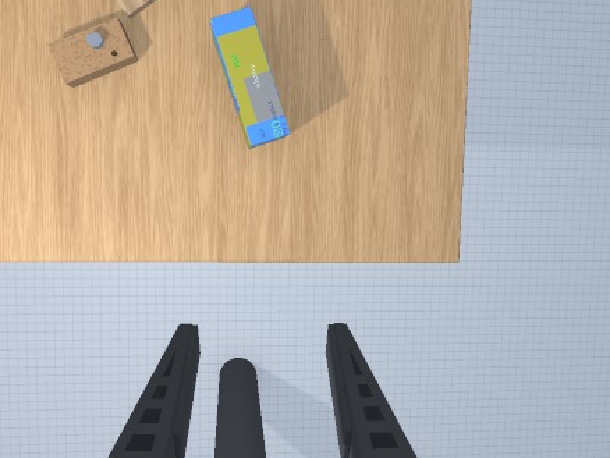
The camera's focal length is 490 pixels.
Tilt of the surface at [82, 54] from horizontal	0°
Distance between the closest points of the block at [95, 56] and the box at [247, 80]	3.1 in
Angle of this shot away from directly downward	11°
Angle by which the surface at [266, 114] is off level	0°
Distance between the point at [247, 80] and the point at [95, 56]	6.0 in
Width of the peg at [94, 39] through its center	0.5 in
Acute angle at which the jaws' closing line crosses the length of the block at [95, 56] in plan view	23°
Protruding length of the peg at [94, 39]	0.3 in
